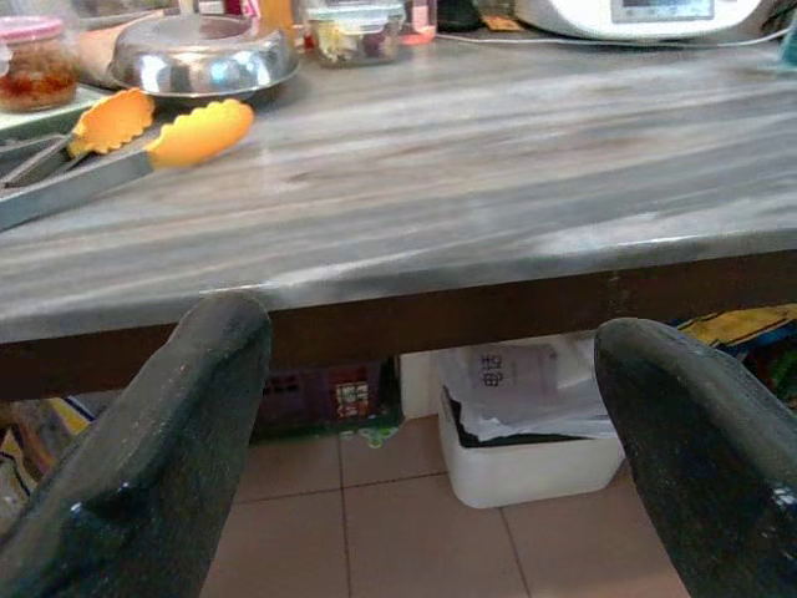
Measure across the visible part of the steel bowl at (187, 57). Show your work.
Actual size: about 15.7 cm
Edge pixels: (113, 57), (297, 57)
Apparent size = 297 - 113 = 184 px
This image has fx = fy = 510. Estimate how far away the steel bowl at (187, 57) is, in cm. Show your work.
Depth = focal length * actual size / apparent size = 510 * 15.7 / 184 = 43.5 cm
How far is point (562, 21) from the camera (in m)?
0.602
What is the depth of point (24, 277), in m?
0.256
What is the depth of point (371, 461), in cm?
97.9
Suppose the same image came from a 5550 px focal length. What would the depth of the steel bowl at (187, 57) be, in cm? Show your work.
Depth = focal length * actual size / apparent size = 5550 * 15.7 / 184 = 473.6 cm
